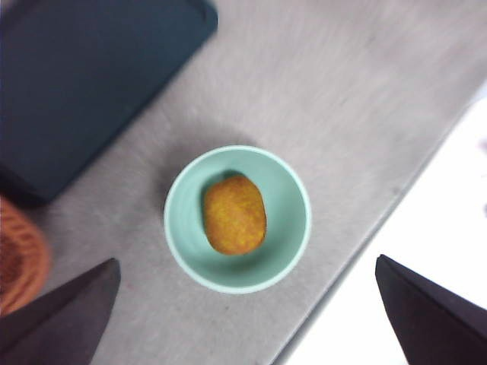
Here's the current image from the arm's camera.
What's the spacing between the jaw tips and the orange-tan fruit?
Answer:
17.5 centimeters
What is the depth gap between the gripper fingertips and the mint-green bowl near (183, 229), along the approach direction only?
Answer:
16.8 centimeters
L/R offset to the mint-green bowl from the tips?
Answer:
left 5.9 centimeters
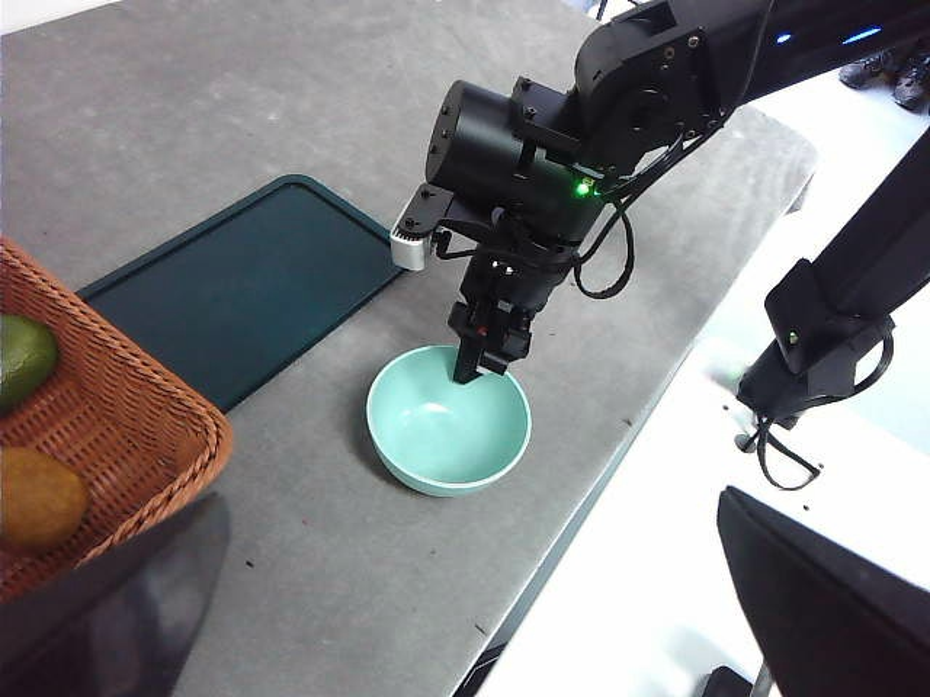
What's the spacing between the jaw tips and the bowl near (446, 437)?
Answer:
40.1 centimeters
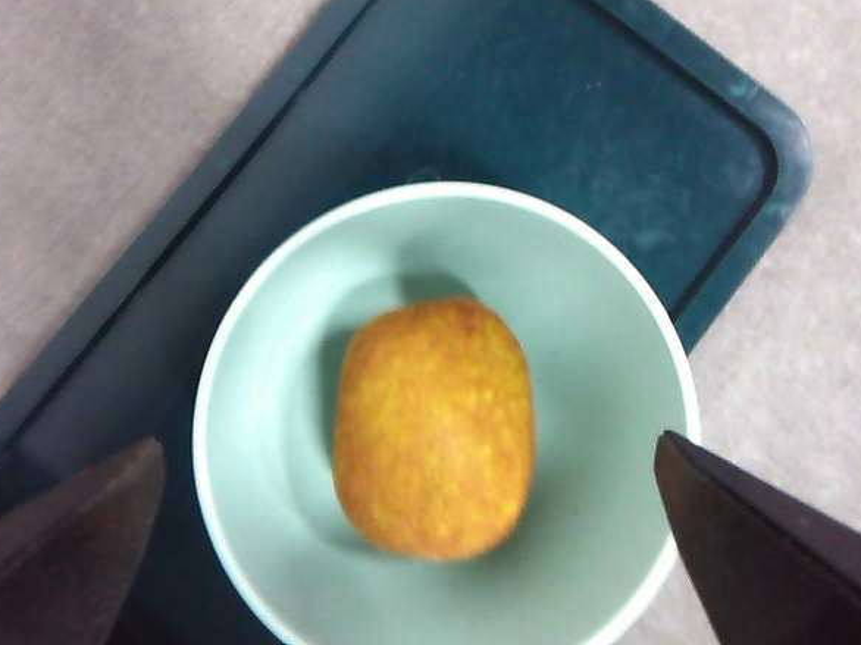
What's the spacing between the jaw tips and the fruit?
Answer:
4.9 centimeters
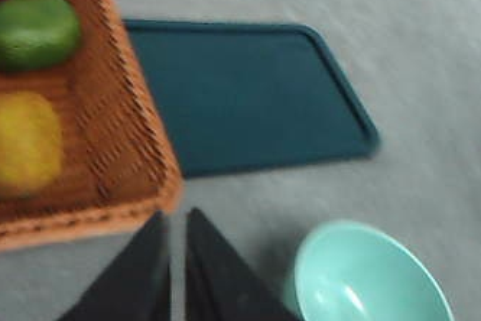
What's the spacing between the jaw tips and the small rounded orange-tan fruit?
Answer:
29.1 centimeters
